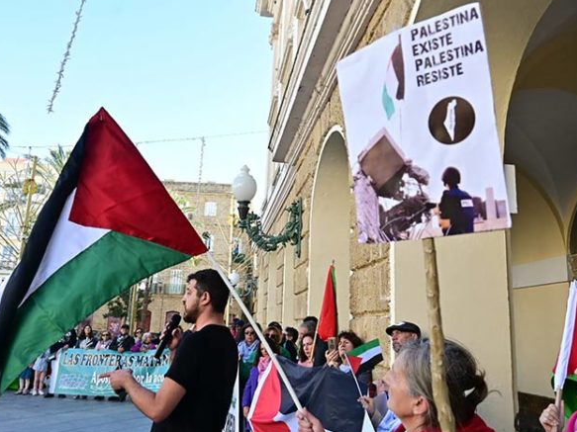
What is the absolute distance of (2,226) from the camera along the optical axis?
91.0ft

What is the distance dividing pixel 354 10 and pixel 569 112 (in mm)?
3249

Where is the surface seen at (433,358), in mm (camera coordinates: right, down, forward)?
(423, 415, 1583)

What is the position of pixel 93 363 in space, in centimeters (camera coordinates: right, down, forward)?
(-455, 344, 1283)

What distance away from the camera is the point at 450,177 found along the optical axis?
5.30 ft

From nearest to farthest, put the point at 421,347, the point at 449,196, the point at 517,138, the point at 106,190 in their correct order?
the point at 449,196
the point at 421,347
the point at 106,190
the point at 517,138

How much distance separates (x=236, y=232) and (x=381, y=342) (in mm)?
37044

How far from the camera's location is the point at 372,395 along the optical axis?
3.95 m

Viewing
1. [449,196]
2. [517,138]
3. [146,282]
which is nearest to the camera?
[449,196]

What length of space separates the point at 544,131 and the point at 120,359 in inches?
399

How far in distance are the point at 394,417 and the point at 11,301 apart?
2110 mm

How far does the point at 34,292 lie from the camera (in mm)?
2639

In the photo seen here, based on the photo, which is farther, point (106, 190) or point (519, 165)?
point (519, 165)

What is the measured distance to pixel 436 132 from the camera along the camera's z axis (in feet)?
5.39

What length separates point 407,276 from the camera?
13.1ft

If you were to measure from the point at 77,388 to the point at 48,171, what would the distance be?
17947mm

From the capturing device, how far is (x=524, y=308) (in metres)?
8.60

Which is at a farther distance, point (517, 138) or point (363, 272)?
point (517, 138)

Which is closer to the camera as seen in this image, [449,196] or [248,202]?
[449,196]

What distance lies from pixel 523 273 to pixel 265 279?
10.1m

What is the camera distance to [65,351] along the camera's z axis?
1294 centimetres

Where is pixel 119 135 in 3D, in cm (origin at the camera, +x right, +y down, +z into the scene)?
(-86, -41, 281)

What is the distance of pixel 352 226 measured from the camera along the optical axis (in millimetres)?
5466
